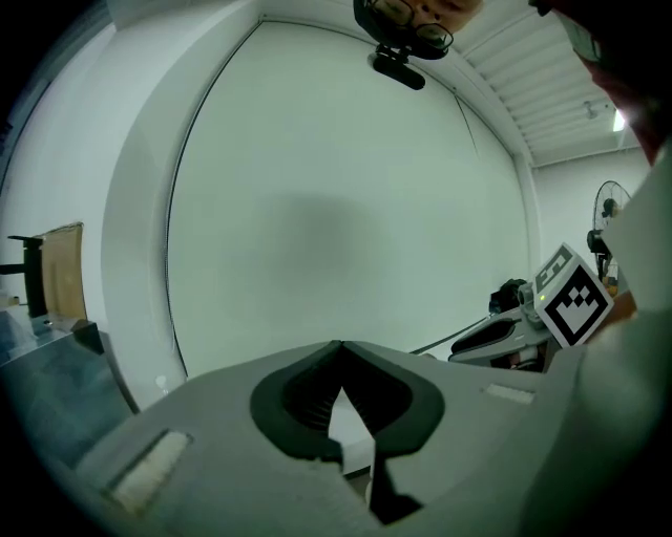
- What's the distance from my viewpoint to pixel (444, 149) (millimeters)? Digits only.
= 679
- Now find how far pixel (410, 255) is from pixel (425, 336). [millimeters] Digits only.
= 389
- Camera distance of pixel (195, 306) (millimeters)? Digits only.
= 361
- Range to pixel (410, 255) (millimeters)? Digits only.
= 584
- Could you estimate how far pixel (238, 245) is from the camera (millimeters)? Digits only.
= 399
